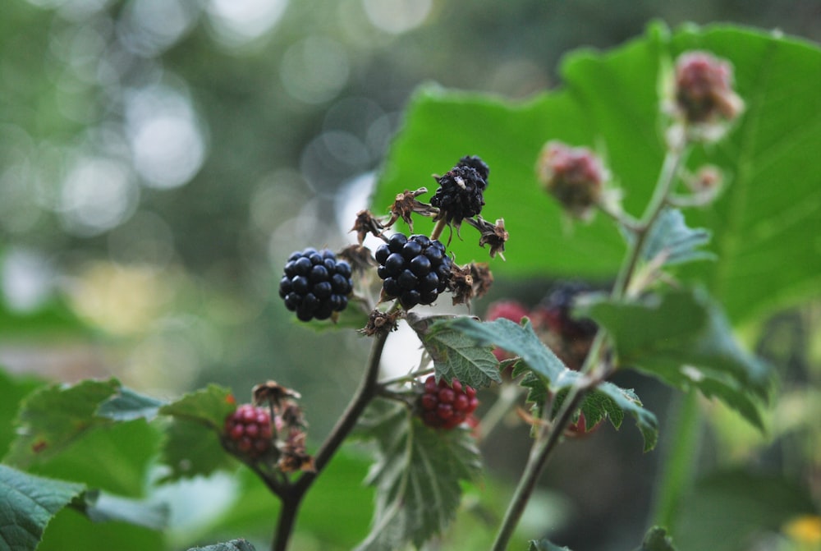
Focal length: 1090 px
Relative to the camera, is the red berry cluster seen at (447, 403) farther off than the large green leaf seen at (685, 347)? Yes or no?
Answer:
yes
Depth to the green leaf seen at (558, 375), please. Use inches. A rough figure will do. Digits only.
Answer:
10
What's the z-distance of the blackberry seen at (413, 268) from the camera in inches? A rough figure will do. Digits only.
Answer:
10
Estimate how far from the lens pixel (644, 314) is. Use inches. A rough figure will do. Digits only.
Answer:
9
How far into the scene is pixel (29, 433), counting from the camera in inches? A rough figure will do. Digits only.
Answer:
12
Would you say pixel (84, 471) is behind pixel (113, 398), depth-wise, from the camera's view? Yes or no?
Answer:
yes
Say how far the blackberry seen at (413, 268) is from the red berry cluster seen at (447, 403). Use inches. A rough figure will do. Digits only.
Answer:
2
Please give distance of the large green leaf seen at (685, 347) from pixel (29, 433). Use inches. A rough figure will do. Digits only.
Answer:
7
